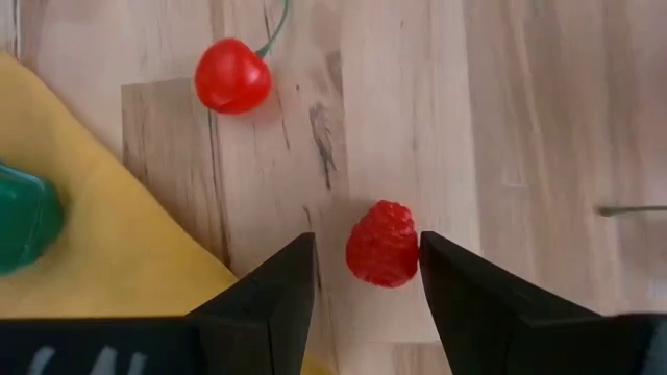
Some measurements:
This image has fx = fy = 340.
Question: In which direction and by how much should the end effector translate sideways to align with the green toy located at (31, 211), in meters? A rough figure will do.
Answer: 0.11 m left

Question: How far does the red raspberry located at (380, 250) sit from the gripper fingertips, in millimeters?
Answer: Roughly 5 mm

